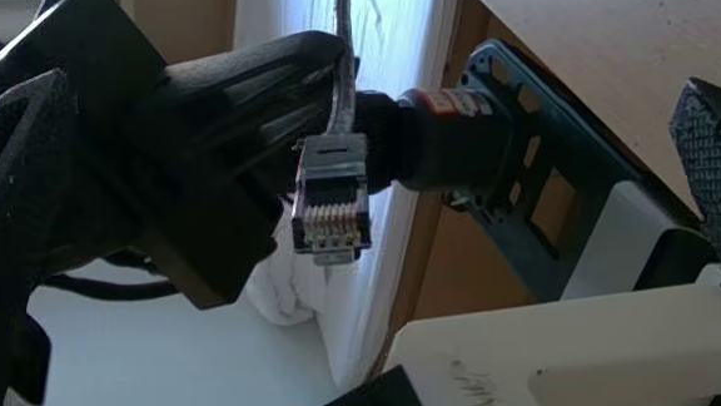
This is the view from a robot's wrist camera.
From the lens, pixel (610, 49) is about 0.541 m away.
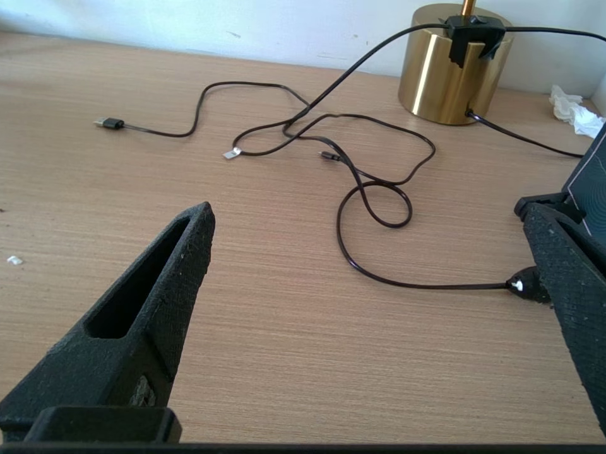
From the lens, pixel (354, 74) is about 0.557 m away.
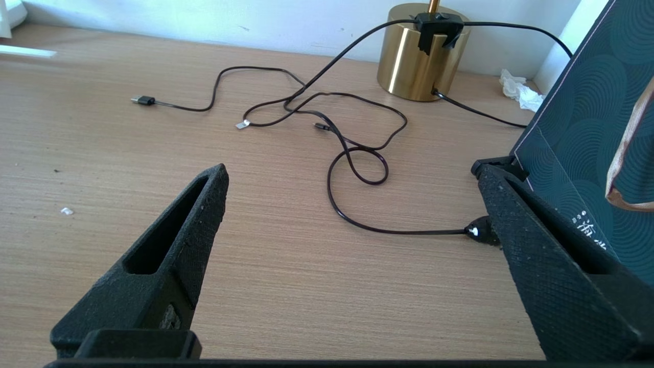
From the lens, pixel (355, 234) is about 0.332 m away.
